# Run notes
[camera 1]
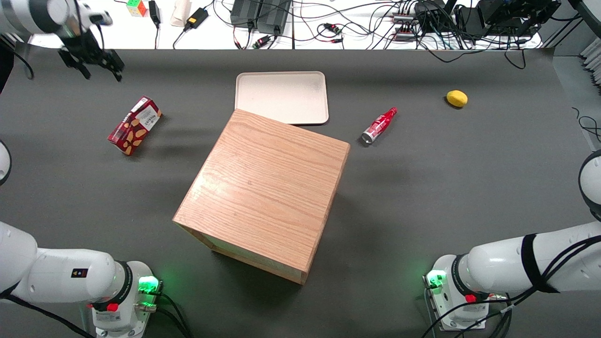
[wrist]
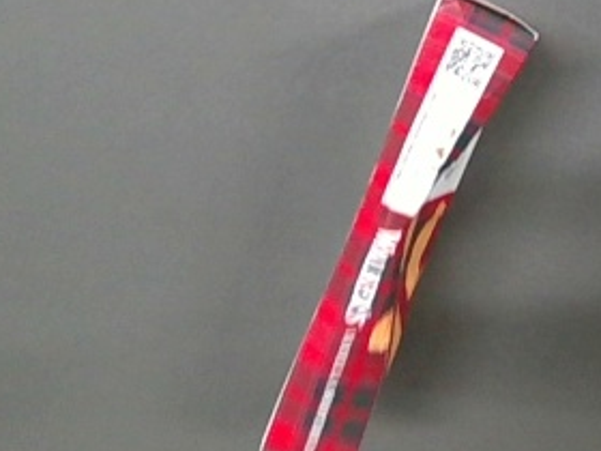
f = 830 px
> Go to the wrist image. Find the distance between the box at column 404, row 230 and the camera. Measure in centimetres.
32.8 cm.
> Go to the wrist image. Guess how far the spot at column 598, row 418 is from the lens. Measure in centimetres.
43.9 cm.
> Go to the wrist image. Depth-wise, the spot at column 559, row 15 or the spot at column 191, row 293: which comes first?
The spot at column 559, row 15.
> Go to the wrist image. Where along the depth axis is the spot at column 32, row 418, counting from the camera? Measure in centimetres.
51.1 cm.
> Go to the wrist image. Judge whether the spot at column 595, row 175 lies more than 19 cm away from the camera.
Yes.
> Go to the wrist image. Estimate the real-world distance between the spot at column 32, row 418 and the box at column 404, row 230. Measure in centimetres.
28.8 cm.
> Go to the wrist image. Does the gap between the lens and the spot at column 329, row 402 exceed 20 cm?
Yes.
